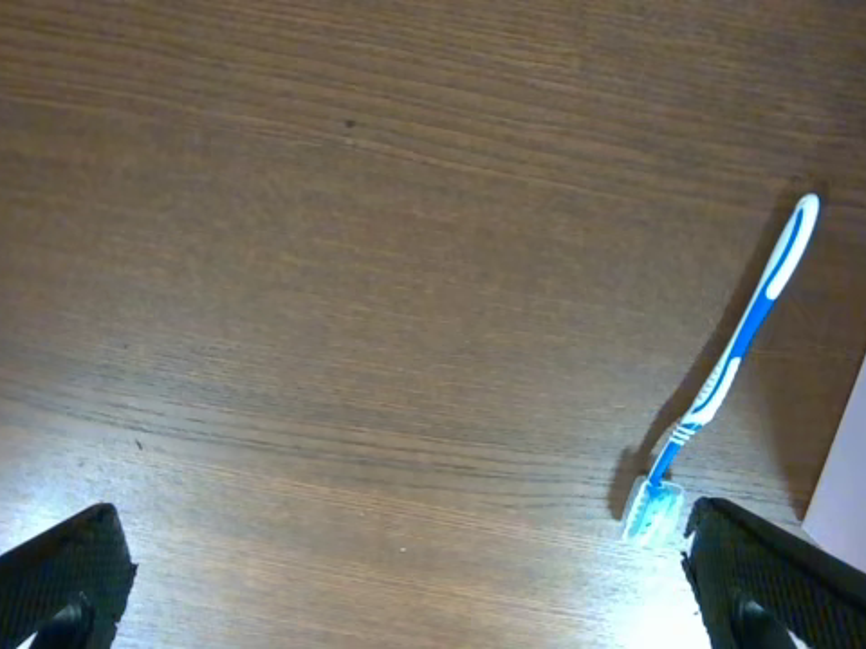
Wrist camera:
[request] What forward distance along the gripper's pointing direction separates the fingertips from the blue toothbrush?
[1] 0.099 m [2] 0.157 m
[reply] 2
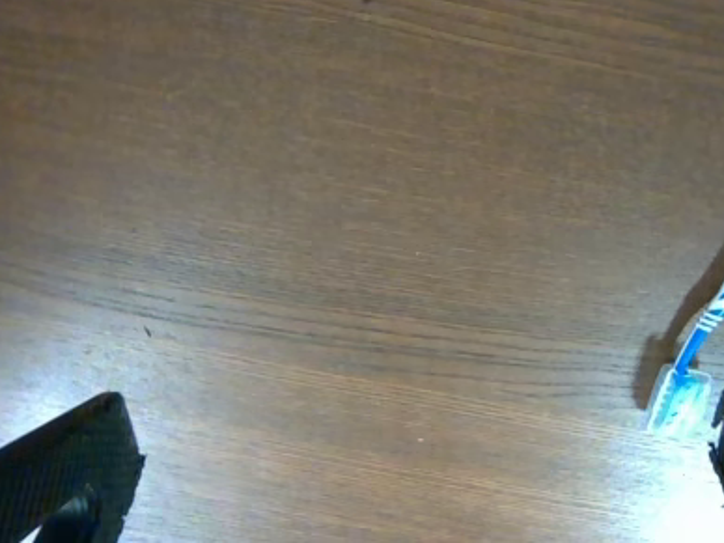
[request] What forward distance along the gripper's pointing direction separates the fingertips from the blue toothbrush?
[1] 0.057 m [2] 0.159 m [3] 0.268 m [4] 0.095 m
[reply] 2
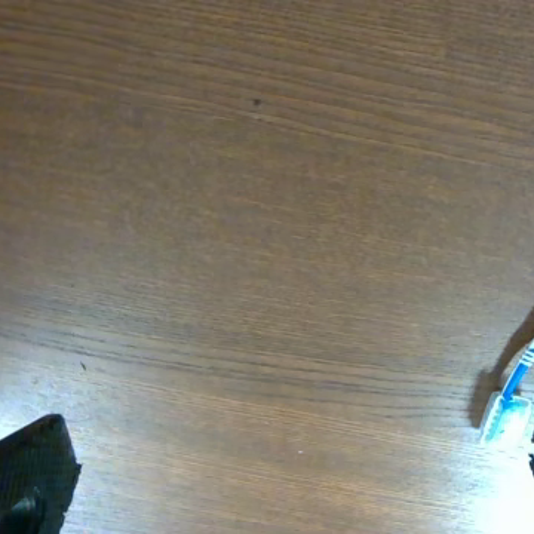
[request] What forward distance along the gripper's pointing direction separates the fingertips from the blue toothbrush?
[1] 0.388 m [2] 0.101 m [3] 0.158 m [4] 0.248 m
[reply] 3
